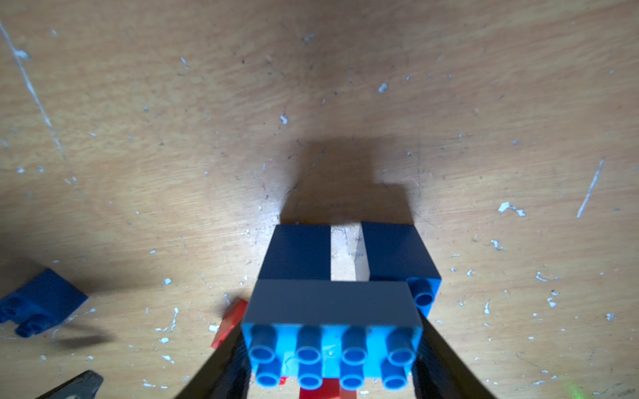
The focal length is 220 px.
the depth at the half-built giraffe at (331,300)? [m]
0.082 m from the camera.
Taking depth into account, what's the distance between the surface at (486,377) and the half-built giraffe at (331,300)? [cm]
Approximately 21.2 cm.
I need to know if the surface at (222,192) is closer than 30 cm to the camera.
Yes
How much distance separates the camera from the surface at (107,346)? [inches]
Around 7.6 in.
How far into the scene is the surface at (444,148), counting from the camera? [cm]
That's 10.8 cm.
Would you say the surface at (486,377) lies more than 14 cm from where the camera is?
Yes
